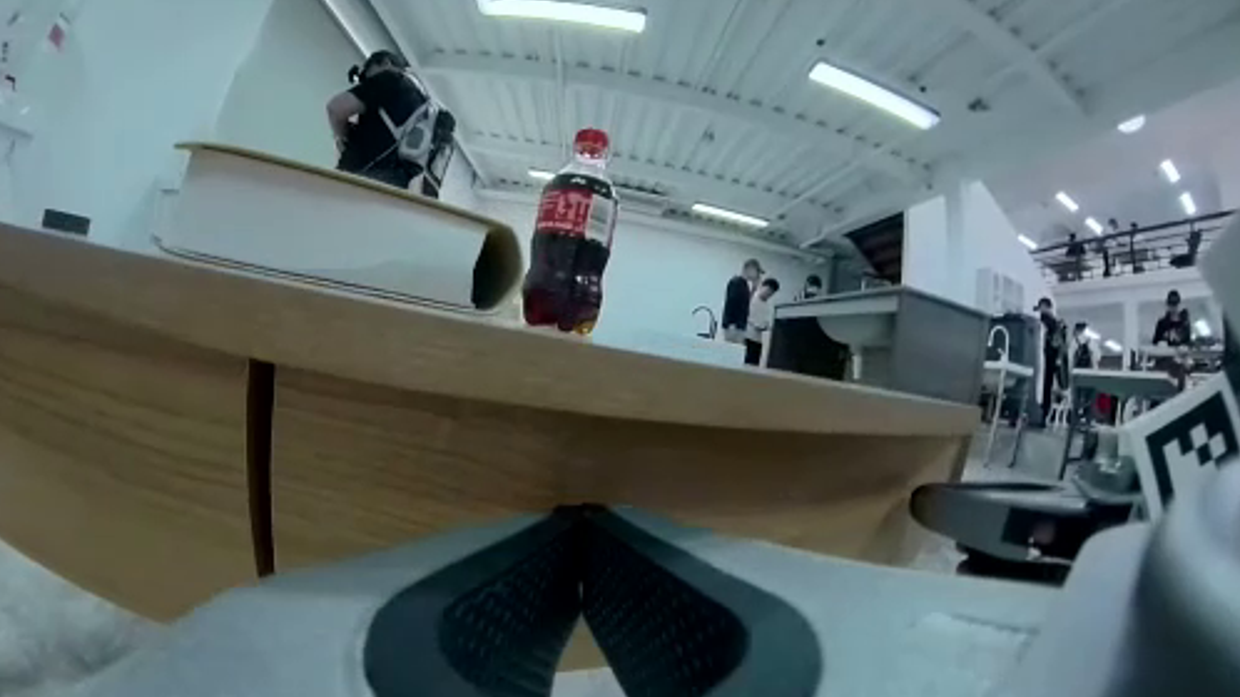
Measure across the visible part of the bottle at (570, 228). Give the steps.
True span ≈ 5.3 cm
Endpoints: (536, 223), (612, 236)
Span in pixels = √((612 − 536)² + (236 − 223)²) = 77 px
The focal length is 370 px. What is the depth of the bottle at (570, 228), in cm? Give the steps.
Depth = focal length × true span ÷ span in pixels = 370 × 5.3 ÷ 77 = 25.5 cm
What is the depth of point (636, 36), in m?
2.652
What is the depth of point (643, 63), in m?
2.978
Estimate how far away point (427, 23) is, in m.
2.716
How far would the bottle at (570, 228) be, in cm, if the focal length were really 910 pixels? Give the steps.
Depth = focal length × true span ÷ span in pixels = 910 × 5.3 ÷ 77 = 62.6 cm
